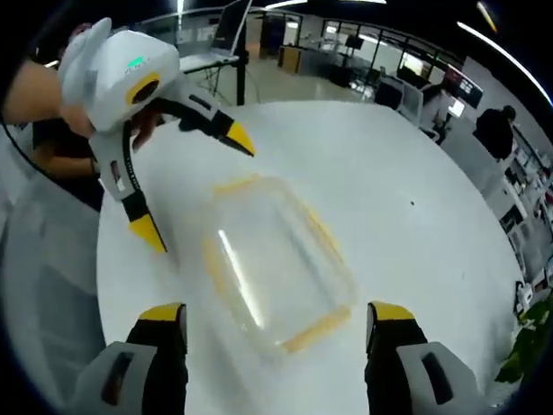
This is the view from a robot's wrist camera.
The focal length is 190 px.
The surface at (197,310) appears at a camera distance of 7.3 in.
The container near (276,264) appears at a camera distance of 9.2 in.
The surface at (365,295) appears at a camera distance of 8.5 in.
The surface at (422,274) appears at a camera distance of 9.3 in.
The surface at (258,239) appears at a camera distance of 10.0 in.
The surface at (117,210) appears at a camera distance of 10.1 in.
